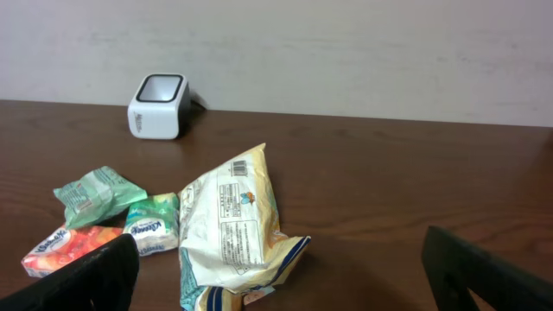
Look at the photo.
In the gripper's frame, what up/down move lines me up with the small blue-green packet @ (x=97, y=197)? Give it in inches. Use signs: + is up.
-3.8
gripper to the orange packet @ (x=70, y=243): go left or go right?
left
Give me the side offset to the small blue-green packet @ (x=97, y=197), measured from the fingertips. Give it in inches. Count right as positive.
-7.6
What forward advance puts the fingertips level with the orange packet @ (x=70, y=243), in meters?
0.133
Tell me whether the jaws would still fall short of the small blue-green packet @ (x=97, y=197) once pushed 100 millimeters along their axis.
yes
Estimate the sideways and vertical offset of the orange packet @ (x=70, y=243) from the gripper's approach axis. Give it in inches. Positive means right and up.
[-7.7, -4.6]
